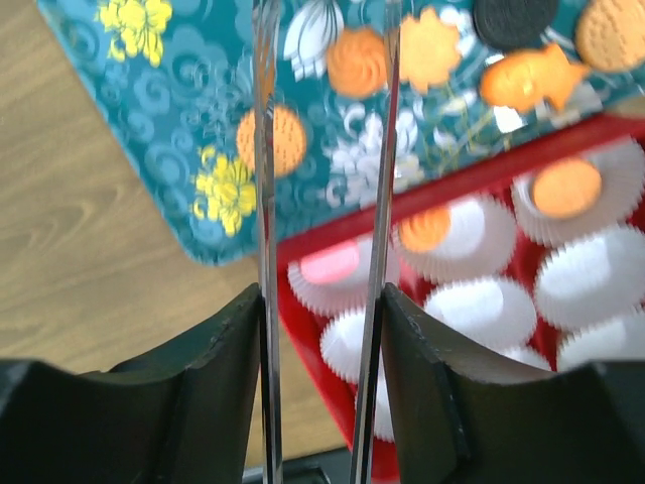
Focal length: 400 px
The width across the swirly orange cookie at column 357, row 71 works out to 36 mm.
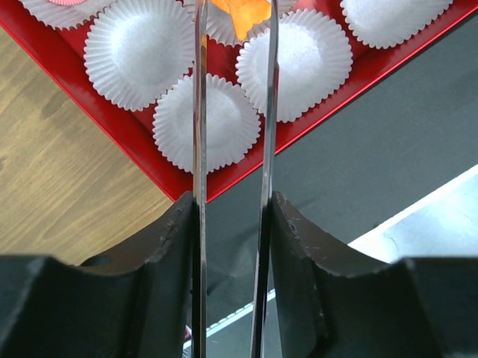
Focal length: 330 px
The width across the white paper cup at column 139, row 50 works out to 81 mm.
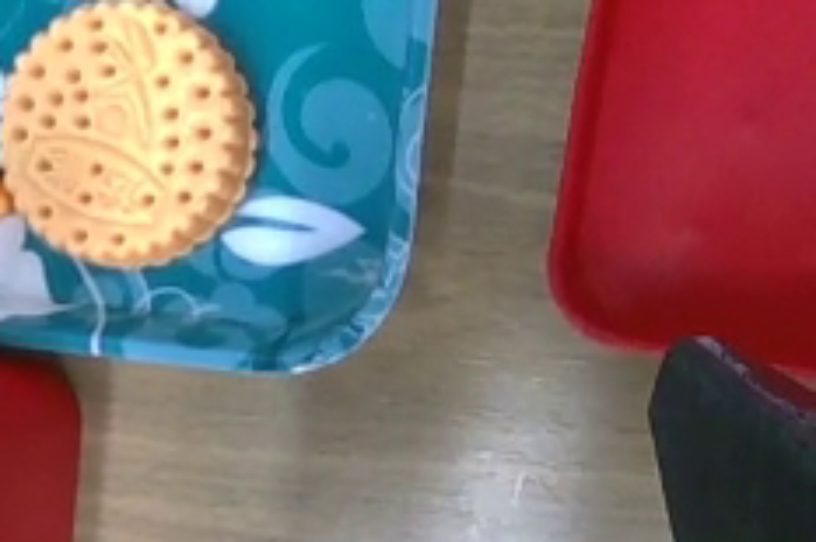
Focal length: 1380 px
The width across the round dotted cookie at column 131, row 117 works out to 48 mm.
